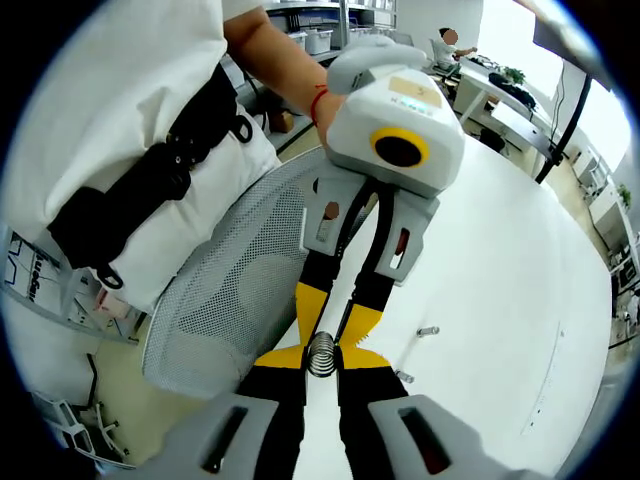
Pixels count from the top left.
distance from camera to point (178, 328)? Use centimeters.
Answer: 20.8
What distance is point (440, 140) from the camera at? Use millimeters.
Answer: 69
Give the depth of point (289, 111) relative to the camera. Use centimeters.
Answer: 147.9
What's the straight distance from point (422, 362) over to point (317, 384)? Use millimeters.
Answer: 164
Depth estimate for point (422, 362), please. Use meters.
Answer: 0.266
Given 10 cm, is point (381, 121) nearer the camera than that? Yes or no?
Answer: Yes
